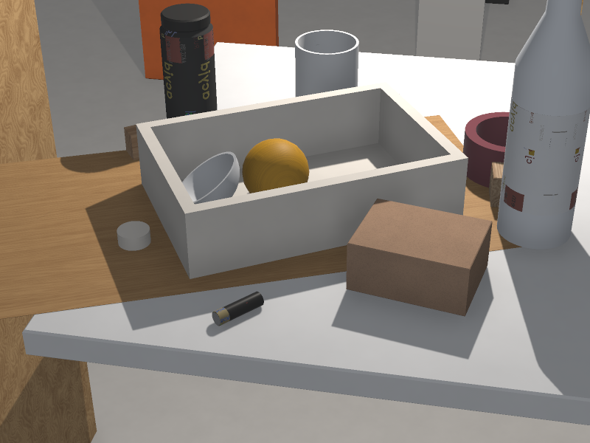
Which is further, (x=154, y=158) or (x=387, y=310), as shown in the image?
(x=154, y=158)

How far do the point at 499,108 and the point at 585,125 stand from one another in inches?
13.39

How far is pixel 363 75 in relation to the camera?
1427 mm

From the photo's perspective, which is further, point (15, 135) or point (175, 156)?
point (15, 135)

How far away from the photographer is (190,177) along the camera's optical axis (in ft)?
3.75

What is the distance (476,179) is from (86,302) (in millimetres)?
458

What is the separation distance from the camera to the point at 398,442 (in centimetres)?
199.6

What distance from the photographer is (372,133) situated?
1243 mm

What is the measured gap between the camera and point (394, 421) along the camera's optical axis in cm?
204.4

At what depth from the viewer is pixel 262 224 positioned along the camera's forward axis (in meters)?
1.02

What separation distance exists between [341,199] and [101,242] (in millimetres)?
253

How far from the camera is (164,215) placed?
108.3cm

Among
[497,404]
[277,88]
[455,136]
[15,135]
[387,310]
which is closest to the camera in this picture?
[497,404]

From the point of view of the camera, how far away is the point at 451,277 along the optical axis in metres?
0.95

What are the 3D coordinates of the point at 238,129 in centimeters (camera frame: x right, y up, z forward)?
(-6.3, 10.3, 117.5)

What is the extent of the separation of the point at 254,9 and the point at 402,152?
2122 millimetres

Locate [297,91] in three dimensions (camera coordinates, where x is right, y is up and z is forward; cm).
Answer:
(0.3, 15.7, 126.3)
